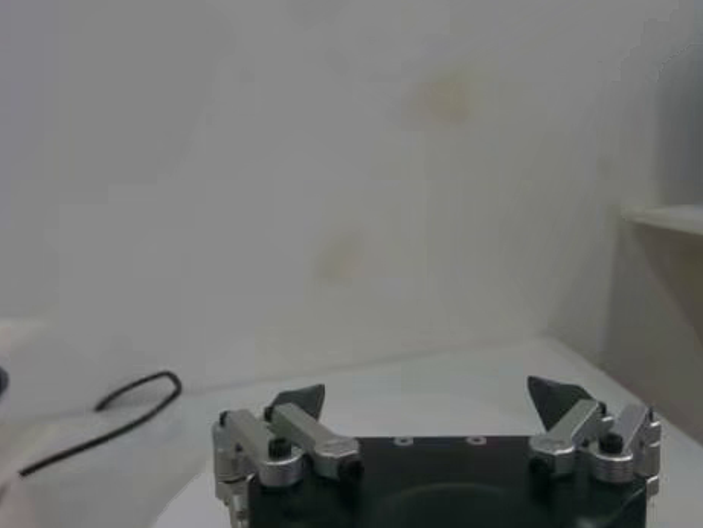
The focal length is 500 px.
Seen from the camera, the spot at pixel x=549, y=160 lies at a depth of 63.1 centimeters.
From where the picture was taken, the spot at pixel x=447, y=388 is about 55.7 centimeters away.
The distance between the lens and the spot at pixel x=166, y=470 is 48.3 centimeters.
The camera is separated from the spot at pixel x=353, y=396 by 56.9 centimeters.
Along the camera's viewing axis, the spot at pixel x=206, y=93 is 58.9 centimeters out.
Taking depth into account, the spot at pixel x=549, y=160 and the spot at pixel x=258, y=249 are 38.6 centimeters apart.
